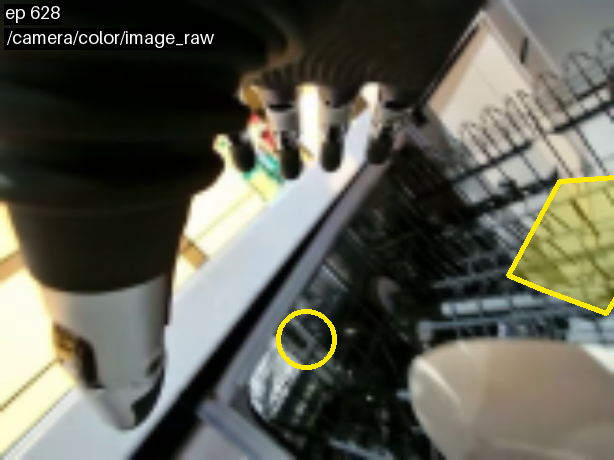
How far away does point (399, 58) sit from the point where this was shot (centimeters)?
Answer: 7.1
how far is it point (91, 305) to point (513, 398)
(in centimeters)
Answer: 20.9
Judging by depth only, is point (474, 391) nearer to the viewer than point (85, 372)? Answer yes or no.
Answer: no
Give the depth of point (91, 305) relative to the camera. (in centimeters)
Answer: 6.1
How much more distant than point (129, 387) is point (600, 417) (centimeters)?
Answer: 6.3
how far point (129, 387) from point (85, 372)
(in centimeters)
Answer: 1.3
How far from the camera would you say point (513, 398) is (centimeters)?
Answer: 16.9
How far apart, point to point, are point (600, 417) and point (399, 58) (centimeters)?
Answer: 18.9
